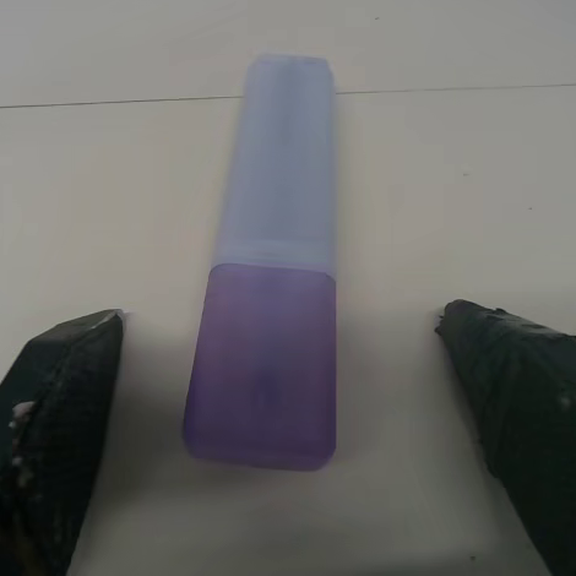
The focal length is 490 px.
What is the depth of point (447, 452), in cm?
9.1
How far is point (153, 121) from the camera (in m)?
0.142
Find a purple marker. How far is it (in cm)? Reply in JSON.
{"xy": [260, 409], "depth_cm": 8.0}
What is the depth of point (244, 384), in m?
0.082
